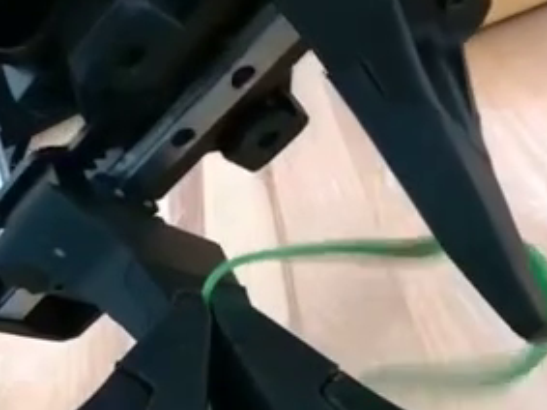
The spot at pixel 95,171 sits 152mm from the camera.
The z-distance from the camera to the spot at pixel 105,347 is 333mm.
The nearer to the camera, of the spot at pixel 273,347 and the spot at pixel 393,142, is the spot at pixel 273,347.
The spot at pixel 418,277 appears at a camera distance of 295mm.
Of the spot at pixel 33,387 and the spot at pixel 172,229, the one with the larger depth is the spot at pixel 33,387.
